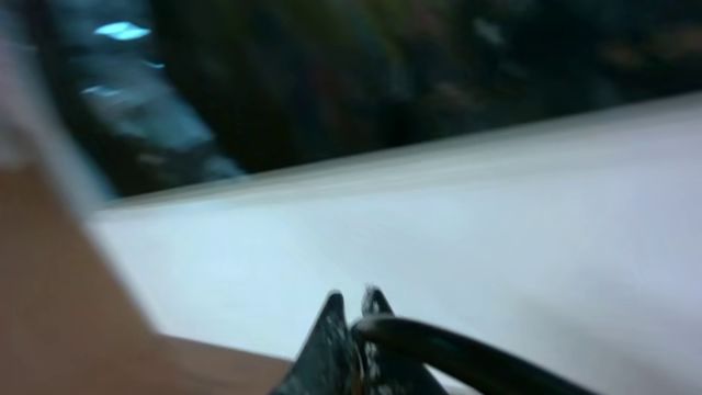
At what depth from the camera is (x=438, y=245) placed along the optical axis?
0.442 metres

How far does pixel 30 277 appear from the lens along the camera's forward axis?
0.751 metres

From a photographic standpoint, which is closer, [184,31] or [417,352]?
[417,352]

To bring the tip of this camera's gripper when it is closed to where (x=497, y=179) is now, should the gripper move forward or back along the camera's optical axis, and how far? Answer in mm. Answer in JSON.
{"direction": "forward", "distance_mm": 285}

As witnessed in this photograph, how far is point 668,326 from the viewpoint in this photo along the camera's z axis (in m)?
0.360

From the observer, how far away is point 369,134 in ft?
1.678

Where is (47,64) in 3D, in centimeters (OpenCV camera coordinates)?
(-66.8, -29.3, 78.4)

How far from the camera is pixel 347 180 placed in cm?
47.5

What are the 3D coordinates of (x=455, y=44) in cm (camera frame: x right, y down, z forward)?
(12.8, -17.9, 41.9)

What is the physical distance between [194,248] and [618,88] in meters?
0.708

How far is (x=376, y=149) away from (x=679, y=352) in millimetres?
407

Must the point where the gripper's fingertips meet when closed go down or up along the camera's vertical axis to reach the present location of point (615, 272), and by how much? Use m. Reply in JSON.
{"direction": "down", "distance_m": 0.044}

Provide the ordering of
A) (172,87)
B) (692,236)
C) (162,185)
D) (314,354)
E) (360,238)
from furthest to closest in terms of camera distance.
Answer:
(162,185), (172,87), (360,238), (692,236), (314,354)

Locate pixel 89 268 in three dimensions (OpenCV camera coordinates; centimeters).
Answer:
(-61.9, 17.3, 84.5)

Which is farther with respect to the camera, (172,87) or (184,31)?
(172,87)

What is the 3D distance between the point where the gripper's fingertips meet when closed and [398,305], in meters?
0.445

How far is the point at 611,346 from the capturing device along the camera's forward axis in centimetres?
39.6

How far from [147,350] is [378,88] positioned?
0.910 m

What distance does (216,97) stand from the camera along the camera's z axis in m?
0.612

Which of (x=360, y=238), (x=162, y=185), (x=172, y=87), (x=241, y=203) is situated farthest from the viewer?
(x=162, y=185)

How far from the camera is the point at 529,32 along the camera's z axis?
38.4cm

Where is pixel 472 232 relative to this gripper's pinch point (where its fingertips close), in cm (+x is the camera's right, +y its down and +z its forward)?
(14.5, 0.7, 32.0)

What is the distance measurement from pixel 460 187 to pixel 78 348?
0.924 metres

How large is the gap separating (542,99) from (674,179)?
0.146 m

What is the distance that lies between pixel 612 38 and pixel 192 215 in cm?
66.4

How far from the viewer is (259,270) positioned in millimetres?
634

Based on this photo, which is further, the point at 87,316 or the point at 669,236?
the point at 87,316
